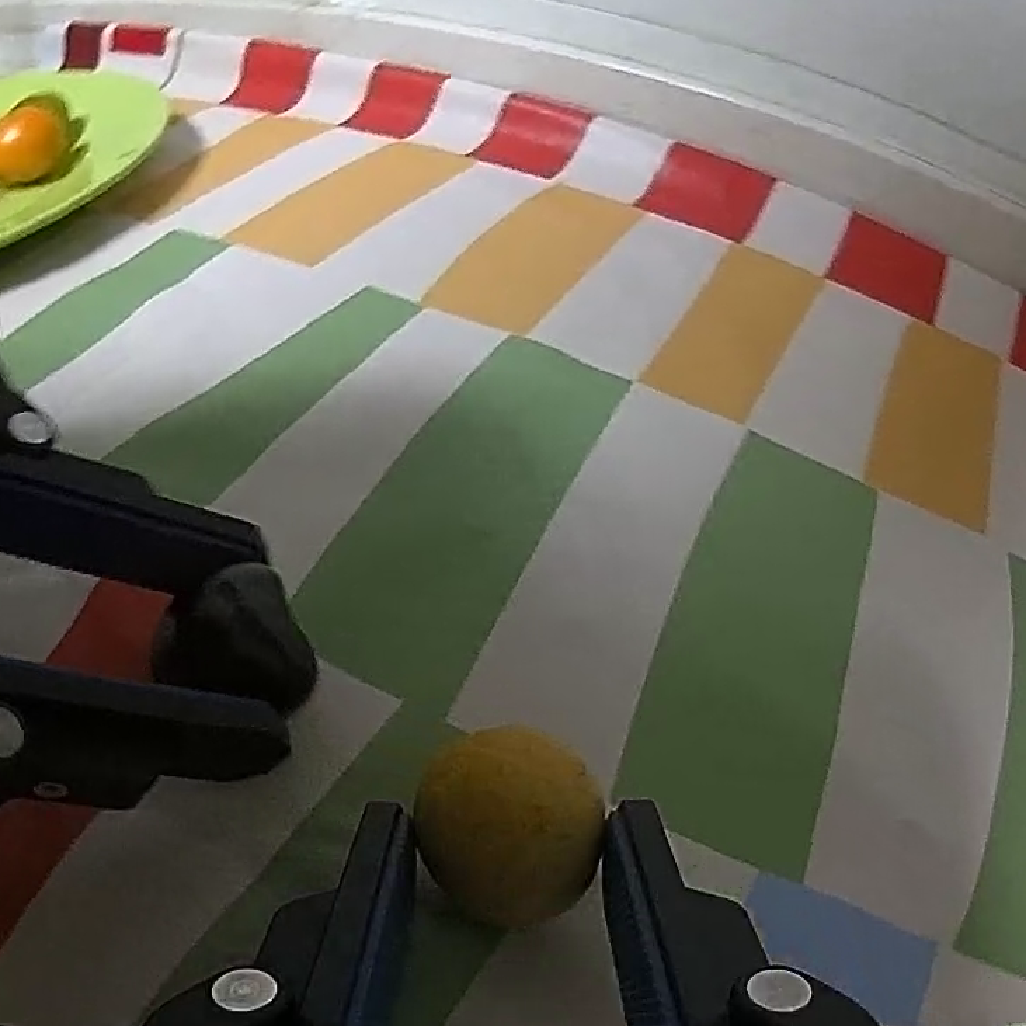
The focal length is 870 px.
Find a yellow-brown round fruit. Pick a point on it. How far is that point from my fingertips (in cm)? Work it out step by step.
Where the fingertips would meet: at (516, 834), depth ≈ 12.9 cm
Yellow-brown round fruit: at (507, 804), depth ≈ 11.2 cm
Ahead = object depth − fingertip depth = 11.2 − 12.9 = -1.7 cm
Right of the fingertips ≈ -0.1 cm
Down from the fingertips ≈ -0.9 cm
Total distance = √(ahead² + right² + down²) = √((-1.7)² + (-0.1)² + (-0.9)²) = 1.9 cm
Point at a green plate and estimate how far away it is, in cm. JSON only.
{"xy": [117, 114], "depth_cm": 28.8}
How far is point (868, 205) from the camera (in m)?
0.288
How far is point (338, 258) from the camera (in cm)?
24.9
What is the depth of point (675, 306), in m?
0.252
